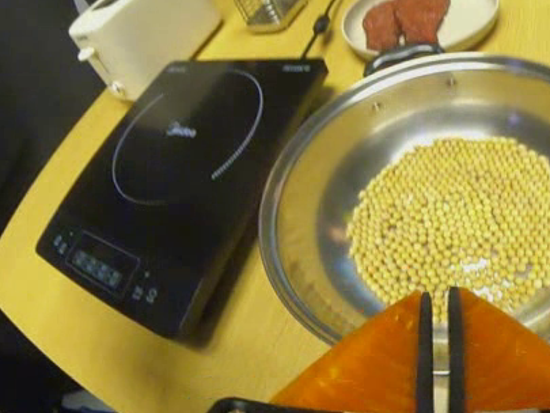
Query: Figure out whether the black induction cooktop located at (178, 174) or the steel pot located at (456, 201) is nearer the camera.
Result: steel pot
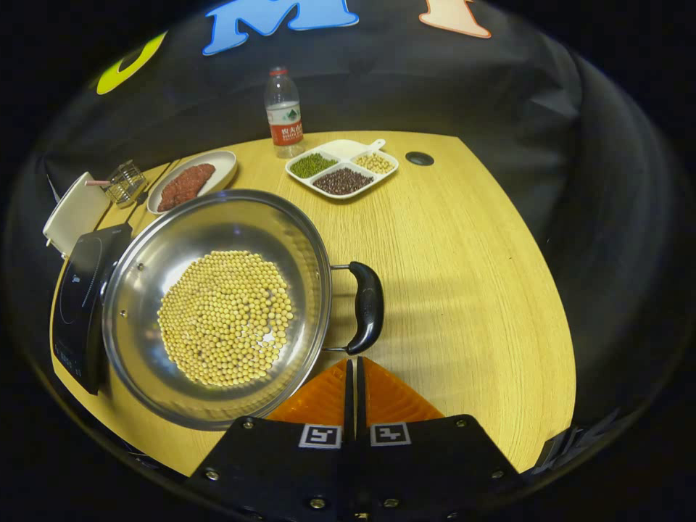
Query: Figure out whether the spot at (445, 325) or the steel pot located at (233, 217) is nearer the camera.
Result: spot at (445, 325)
